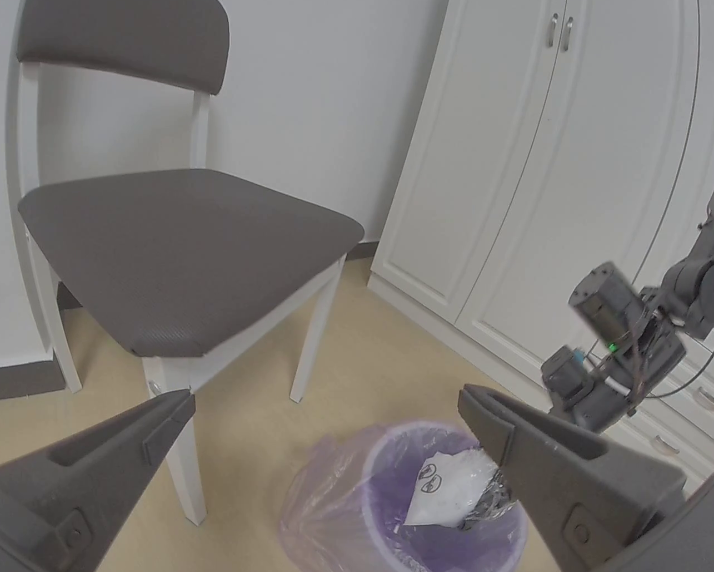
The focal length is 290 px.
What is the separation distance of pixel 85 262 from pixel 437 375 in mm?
892

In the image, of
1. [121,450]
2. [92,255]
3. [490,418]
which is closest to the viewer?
[121,450]

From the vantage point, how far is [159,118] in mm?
517

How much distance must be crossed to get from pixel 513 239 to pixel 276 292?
78.3cm

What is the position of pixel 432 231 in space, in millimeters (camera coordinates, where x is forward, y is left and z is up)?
(965, -258, 182)

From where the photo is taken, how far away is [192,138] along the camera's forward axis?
0.484 meters

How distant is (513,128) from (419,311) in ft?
2.240

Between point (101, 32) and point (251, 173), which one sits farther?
point (251, 173)

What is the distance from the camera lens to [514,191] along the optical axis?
2.491 ft

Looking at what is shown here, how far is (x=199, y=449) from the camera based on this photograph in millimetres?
462

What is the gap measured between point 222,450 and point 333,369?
1.176 ft

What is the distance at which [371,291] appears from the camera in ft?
3.953

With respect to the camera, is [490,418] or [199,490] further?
[199,490]

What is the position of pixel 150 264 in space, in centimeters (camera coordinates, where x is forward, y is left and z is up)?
(19.5, 16.4, 1.4)

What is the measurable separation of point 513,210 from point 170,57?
897 mm

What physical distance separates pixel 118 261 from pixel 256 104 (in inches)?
27.56

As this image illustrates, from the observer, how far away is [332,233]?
0.374 meters

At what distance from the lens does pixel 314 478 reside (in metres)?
0.315

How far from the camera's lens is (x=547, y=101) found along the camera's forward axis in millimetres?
625

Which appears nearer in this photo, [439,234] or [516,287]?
[516,287]

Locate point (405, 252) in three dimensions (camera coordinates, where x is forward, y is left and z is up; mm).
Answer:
(1049, -180, 118)

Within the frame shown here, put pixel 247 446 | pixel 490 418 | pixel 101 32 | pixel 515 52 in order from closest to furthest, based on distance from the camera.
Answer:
pixel 490 418, pixel 101 32, pixel 247 446, pixel 515 52

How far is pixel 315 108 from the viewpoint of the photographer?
0.817m
